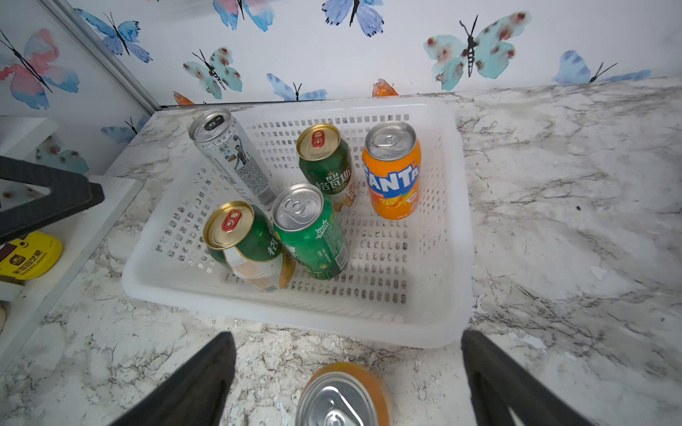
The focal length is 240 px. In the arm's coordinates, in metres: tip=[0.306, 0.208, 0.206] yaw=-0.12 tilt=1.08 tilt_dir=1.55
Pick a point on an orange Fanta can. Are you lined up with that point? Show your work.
Orange Fanta can: pixel (391, 154)
Going straight down, the gripper lands at: (378, 373)
Error right in the image: about 0.036 m
Error up in the image: about 0.170 m
Image right, in the arm's axes = (cos(yaw), sin(yaw)) = (cos(-0.12), sin(-0.12)) = (0.993, -0.120)
Image up, in the arm's axes = (-sin(yaw), cos(yaw)) = (0.120, 0.993)
Move = error right * image right + error up * image up = 0.036 * (0.993, -0.120) + 0.170 * (0.120, 0.993) = (0.056, 0.164) m
New position = tip + move = (0.306, 0.208) + (0.056, 0.164) = (0.362, 0.372) m
Length of the move = sqrt(0.056^2 + 0.164^2) = 0.173 m
Lined up (within 0.02 m)? 0.173 >= 0.02, so no
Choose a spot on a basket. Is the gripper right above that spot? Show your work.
Basket: pixel (399, 298)
Going straight down, the gripper lands at: (378, 373)
Error right in the image: about 0.030 m
Error up in the image: about 0.069 m
Image right, in the arm's axes = (cos(yaw), sin(yaw)) = (cos(-0.12), sin(-0.12)) = (0.993, -0.120)
Image up, in the arm's axes = (-sin(yaw), cos(yaw)) = (0.120, 0.993)
Move = error right * image right + error up * image up = 0.030 * (0.993, -0.120) + 0.069 * (0.120, 0.993) = (0.038, 0.065) m
New position = tip + move = (0.306, 0.208) + (0.038, 0.065) = (0.344, 0.273) m
Length of the move = sqrt(0.038^2 + 0.065^2) = 0.075 m
Lined up (within 0.02 m)? 0.075 >= 0.02, so no
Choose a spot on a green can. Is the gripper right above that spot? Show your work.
Green can: pixel (306, 225)
Going straight down, the gripper lands at: (378, 373)
Error right in the image: about -0.049 m
Error up in the image: about 0.103 m
Image right, in the arm's axes = (cos(yaw), sin(yaw)) = (cos(-0.12), sin(-0.12)) = (0.993, -0.120)
Image up, in the arm's axes = (-sin(yaw), cos(yaw)) = (0.120, 0.993)
Move = error right * image right + error up * image up = -0.049 * (0.993, -0.120) + 0.103 * (0.120, 0.993) = (-0.036, 0.108) m
New position = tip + move = (0.306, 0.208) + (-0.036, 0.108) = (0.270, 0.316) m
Length of the move = sqrt((-0.036)^2 + 0.108^2) = 0.114 m
Lined up (within 0.02 m)? 0.114 >= 0.02, so no
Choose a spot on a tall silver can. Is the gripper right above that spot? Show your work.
Tall silver can: pixel (218, 136)
Going straight down, the gripper lands at: (378, 373)
Error right in the image: about -0.150 m
Error up in the image: about 0.200 m
Image right, in the arm's axes = (cos(yaw), sin(yaw)) = (cos(-0.12), sin(-0.12)) = (0.993, -0.120)
Image up, in the arm's axes = (-sin(yaw), cos(yaw)) = (0.120, 0.993)
Move = error right * image right + error up * image up = -0.150 * (0.993, -0.120) + 0.200 * (0.120, 0.993) = (-0.125, 0.217) m
New position = tip + move = (0.306, 0.208) + (-0.125, 0.217) = (0.181, 0.425) m
Length of the move = sqrt((-0.125)^2 + 0.217^2) = 0.250 m
Lined up (within 0.02 m)? 0.250 >= 0.02, so no
